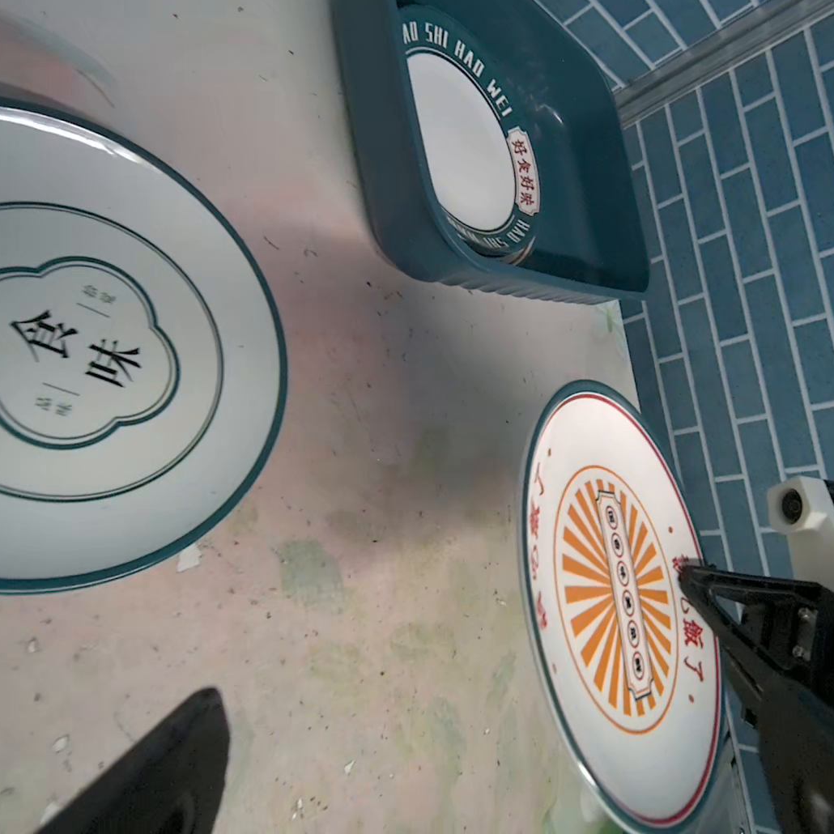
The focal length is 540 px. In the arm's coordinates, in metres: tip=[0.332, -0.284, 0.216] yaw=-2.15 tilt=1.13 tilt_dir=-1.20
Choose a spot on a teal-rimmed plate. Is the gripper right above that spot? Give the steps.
Teal-rimmed plate: pixel (4, 342)
Spot straight below the gripper: (78, 658)
Offset right in the image ≈ -0.049 m
Offset up in the image ≈ 0.106 m
Image right, in the arm's axes = (cos(yaw), sin(yaw)) = (cos(-2.15), sin(-2.15)) = (-0.547, -0.837)
Image up, in the arm's axes = (-sin(yaw), cos(yaw)) = (0.837, -0.547)
Move = offset right · image right + offset up · image up = -0.049 · (-0.547, -0.837) + 0.106 · (0.837, -0.547) = (0.116, -0.017) m
Target = tip + move = (0.332, -0.284) + (0.116, -0.017) = (0.448, -0.301) m
Length of the move = √(0.116² + (-0.017)²) = 0.117 m
Lined up (within 0.02 m)? 0.117 ≥ 0.02, so no
